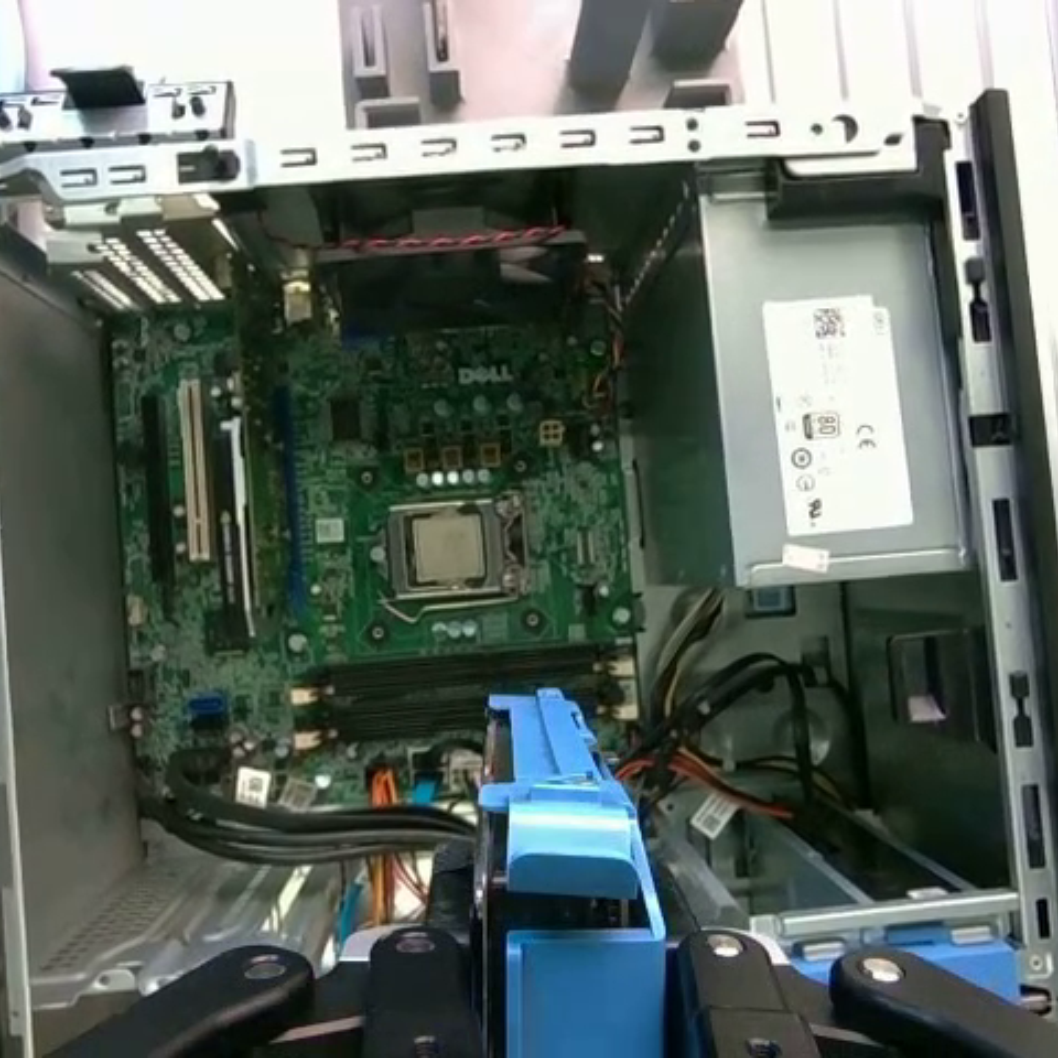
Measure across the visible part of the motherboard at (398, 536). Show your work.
Real span ≈ 24.3 cm
Opposite edges: (123, 551), (627, 524)
Span in the image = √((627 − 123)² + (551 − 524)²) = 505 px
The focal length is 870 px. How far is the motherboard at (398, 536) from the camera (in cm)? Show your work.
Distance from the camera = focal length × real span ÷ span in the image = 870 × 24.3 ÷ 505 = 41.9 cm
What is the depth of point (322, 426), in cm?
42.2
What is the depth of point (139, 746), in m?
0.410
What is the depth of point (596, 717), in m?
0.415
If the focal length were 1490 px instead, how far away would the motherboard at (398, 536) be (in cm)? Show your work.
Distance from the camera = focal length × real span ÷ span in the image = 1490 × 24.3 ÷ 505 = 71.7 cm
